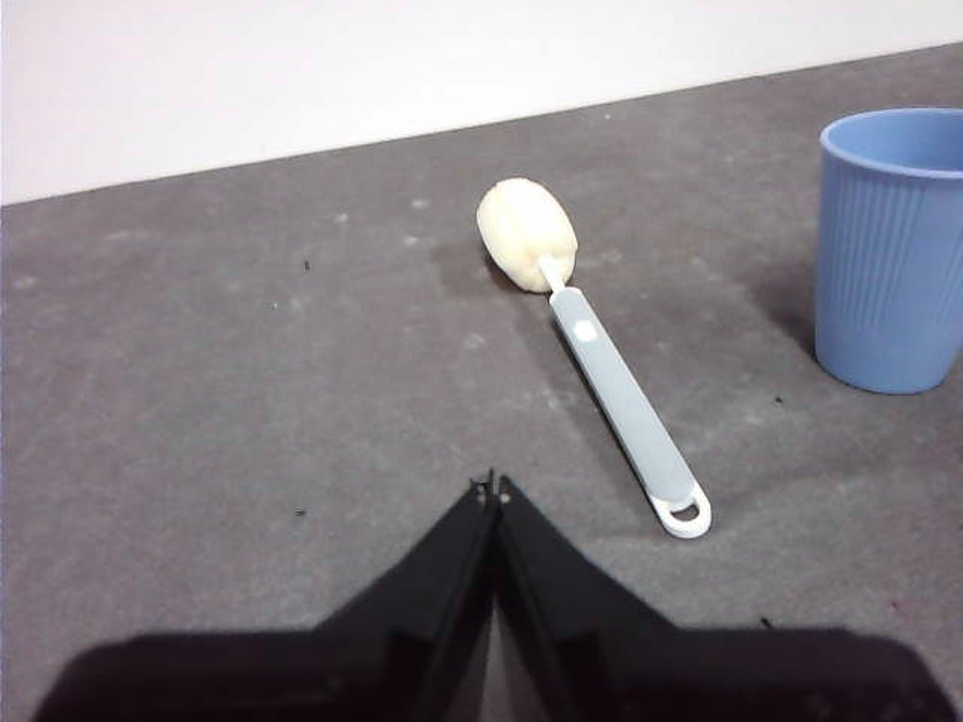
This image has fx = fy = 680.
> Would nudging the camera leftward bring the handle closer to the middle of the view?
No.
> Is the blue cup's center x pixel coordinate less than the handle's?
No.
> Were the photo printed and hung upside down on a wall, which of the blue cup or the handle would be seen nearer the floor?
The blue cup.
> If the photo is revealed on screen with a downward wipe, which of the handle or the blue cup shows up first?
The blue cup.
